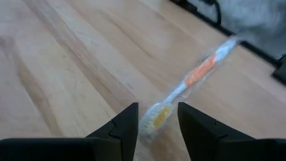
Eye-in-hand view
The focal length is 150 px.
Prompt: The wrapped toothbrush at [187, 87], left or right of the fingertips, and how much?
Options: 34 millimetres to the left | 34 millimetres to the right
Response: 34 millimetres to the right

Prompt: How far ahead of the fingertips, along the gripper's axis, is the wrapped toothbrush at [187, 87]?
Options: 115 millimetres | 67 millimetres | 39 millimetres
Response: 39 millimetres

